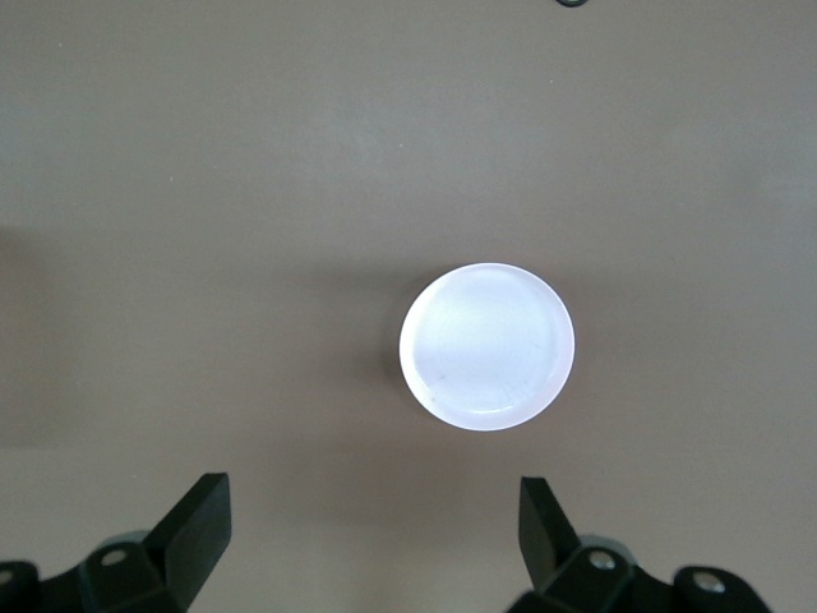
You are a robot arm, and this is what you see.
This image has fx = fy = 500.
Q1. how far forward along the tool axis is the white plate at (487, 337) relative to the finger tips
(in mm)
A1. Roughly 375 mm.

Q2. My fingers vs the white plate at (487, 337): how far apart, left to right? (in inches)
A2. Close to 4 in right.

